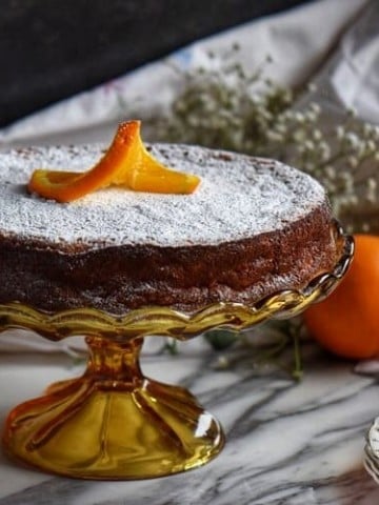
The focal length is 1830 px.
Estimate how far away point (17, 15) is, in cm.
116.3
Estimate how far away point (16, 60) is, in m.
1.17
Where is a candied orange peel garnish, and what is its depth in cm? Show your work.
Pixel: (116, 172)
Opposite edges: (27, 184), (196, 176)
Apparent size = √((196 − 27)² + (184 − 176)²) = 169 px
Actual size ≈ 8.2 cm
Distance from the camera = focal length × actual size ÷ apparent size = 1830 × 8.2 ÷ 169 = 88.8 cm
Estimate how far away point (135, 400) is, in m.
0.95
